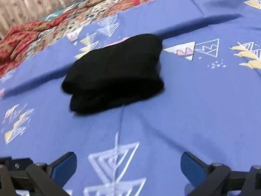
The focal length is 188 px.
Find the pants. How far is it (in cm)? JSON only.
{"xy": [113, 74], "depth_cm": 32.9}
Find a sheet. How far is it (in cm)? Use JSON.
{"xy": [220, 104], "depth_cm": 25.0}
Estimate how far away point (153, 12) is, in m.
0.530
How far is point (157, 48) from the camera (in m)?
0.374
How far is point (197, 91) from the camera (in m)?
0.293
